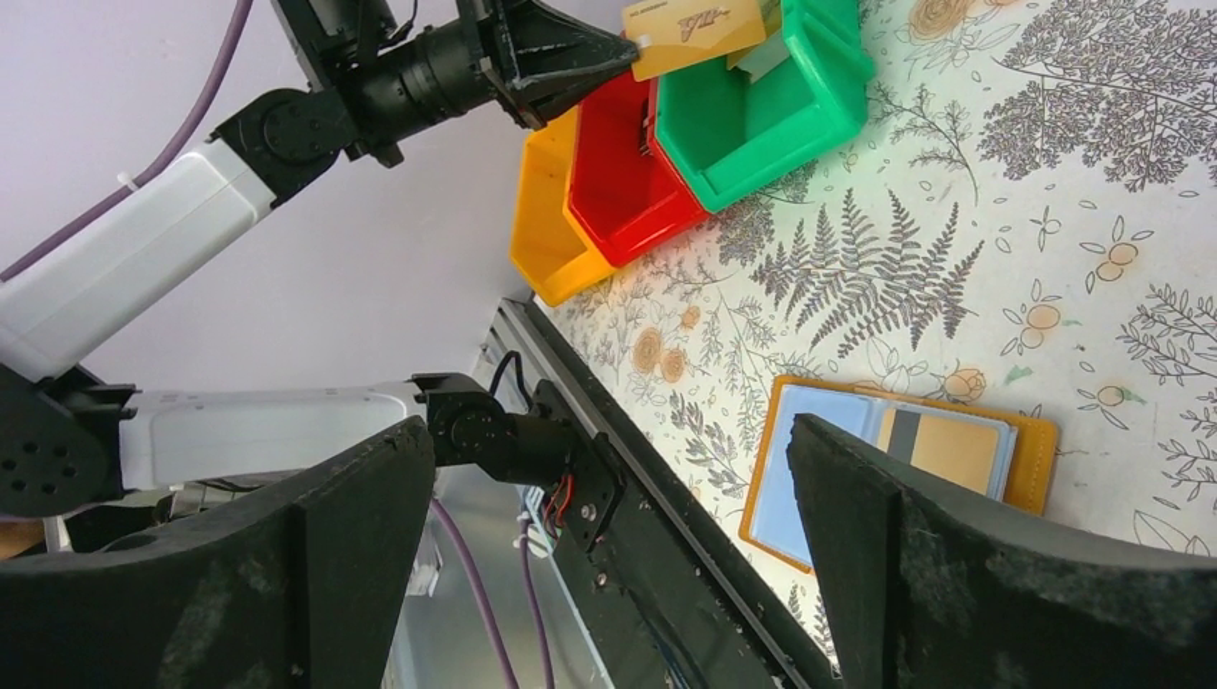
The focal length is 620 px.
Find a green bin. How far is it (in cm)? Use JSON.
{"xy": [728, 115], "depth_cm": 45.5}
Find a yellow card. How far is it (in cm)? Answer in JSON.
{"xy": [686, 32], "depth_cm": 39.4}
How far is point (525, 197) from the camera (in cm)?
63.1
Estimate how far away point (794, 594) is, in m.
0.34
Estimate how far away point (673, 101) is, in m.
0.43
